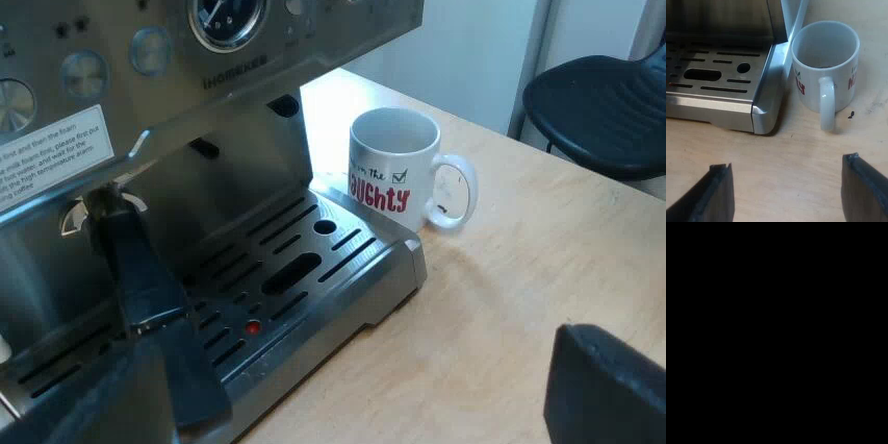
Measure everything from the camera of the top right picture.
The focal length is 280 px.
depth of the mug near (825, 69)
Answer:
31.4 centimeters.
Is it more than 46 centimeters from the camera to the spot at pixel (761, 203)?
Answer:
No.
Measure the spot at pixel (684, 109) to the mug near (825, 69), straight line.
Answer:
19.8 centimeters.
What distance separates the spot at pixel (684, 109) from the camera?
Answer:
38.6 centimeters.
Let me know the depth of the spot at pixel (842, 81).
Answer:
33.6 centimeters.
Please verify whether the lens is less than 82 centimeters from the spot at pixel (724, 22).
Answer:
Yes.
